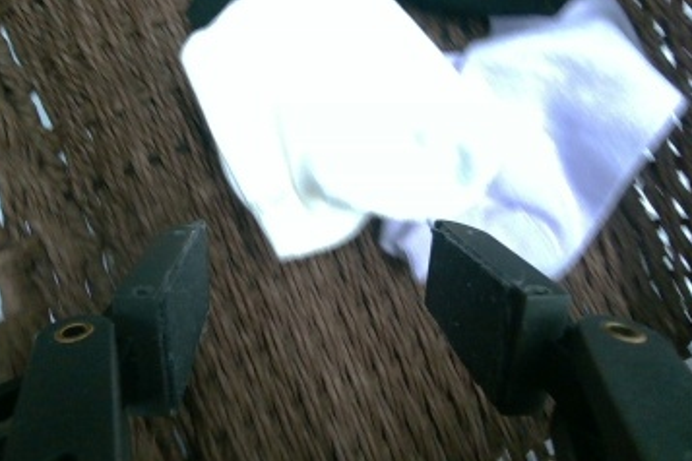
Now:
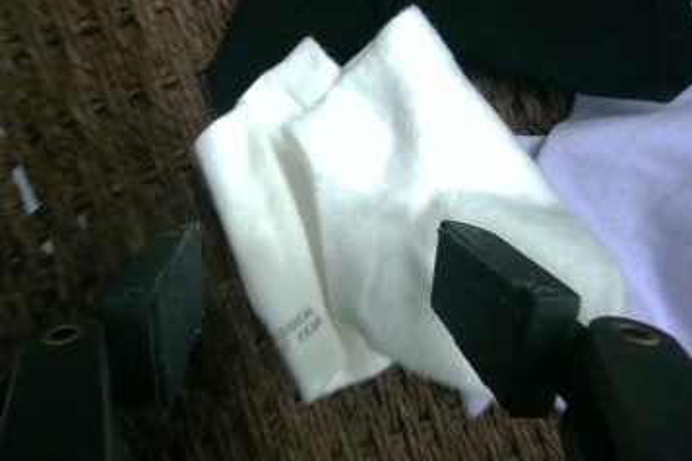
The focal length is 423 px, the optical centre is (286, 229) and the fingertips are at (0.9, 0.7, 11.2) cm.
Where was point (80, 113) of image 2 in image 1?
[86, 46]
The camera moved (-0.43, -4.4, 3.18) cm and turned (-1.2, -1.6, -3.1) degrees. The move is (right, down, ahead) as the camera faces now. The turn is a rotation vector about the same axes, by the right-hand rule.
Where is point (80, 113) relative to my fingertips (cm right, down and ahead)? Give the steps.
Match in image 1: (86, 46)
Lens distortion: small
Corrected for the turn = (86, 46) rotated by (1.2, 1.6, 3.1) degrees = (109, 27)
Disparity in y = 27 - 113 = -86 px
Pixels from centre = 27 - 229 = -202 px
Depth = (focal length * move down - pixels from centre * move ahead) / disparity = (423 * (-4.4) - (-202) * 3.18) / (-86) = (-1861.2 - (-642.36)) / (-86) = -1218.84 / (-86) = 14.2 cm
Right of the camera = (x - centre x) * depth / focal length = (80 - 286) * 14.2 / 423 = -6.9 cm
Down from the camera = (y - centre y) * depth / focal length = (113 - 229) * 14.2 / 423 = -3.9 cm
From the fingertips = (right, down, depth) - fingertips = (-6.9, -3.9, 14.2) - (0.9, 0.7, 11.2) = (-7.8, -4.6, 3.0) cm
Would closing now pinch that exact spot? no
